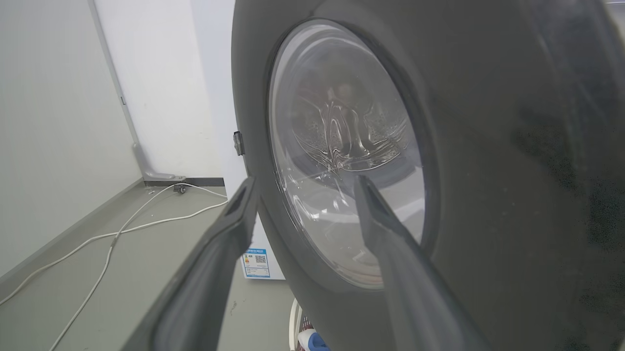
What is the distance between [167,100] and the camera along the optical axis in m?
1.070

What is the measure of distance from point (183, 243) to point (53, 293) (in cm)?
39.3

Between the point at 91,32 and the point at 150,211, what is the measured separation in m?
0.779

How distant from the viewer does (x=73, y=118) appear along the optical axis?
34.15 inches

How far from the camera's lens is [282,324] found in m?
0.588

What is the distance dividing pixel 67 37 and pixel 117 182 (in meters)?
0.598

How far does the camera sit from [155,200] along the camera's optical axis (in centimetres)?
115.6

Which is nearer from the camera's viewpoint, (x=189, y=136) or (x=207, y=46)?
(x=207, y=46)

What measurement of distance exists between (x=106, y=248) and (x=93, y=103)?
1.913 ft

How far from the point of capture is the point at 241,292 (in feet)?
2.228

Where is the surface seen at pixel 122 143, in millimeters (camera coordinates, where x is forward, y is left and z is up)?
(1092, 876, 117)

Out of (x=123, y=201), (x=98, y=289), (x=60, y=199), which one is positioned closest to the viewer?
(x=98, y=289)

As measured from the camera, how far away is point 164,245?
2.869ft

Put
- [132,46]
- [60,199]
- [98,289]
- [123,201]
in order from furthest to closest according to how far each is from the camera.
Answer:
[123,201] → [132,46] → [60,199] → [98,289]

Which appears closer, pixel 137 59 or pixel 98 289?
pixel 98 289

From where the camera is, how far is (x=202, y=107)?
1073mm

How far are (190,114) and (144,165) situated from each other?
39.2 cm

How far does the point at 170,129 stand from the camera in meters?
1.131

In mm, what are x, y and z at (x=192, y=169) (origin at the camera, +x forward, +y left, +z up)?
(1220, 602, -4)

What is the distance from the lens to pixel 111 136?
1033 millimetres

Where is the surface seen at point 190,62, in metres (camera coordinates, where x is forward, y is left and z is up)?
(0.991, 0.504, 0.448)

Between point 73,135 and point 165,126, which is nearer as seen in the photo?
point 73,135

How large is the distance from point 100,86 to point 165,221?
63.1 cm
